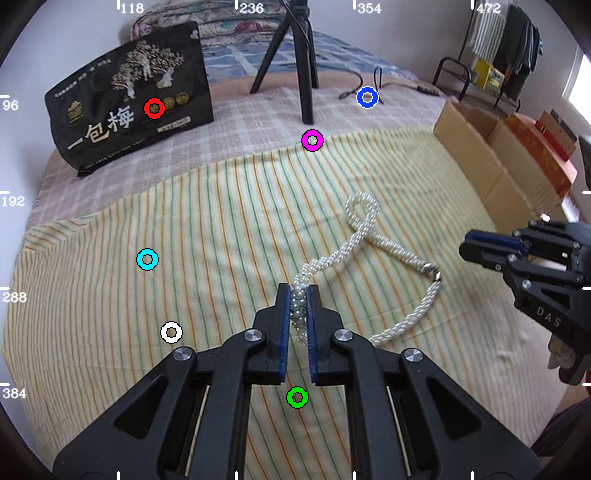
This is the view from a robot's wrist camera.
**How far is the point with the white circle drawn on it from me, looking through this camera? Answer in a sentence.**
The estimated depth of the point with the white circle drawn on it from the camera is 5.1 inches.

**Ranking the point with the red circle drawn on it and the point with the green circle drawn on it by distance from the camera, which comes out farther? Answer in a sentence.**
Out of the point with the red circle drawn on it and the point with the green circle drawn on it, the one further from the camera is the point with the red circle drawn on it.

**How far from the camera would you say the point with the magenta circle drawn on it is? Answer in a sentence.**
The point with the magenta circle drawn on it has a depth from the camera of 9.8 inches.

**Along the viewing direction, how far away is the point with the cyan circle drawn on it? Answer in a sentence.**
From the viewpoint of this photo, the point with the cyan circle drawn on it is 6.2 inches away.

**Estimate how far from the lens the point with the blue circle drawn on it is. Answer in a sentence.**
The image puts the point with the blue circle drawn on it at a depth of 13.6 inches.

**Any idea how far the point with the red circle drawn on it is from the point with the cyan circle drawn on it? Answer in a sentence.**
The point with the red circle drawn on it and the point with the cyan circle drawn on it sit about 7.8 inches from each other.

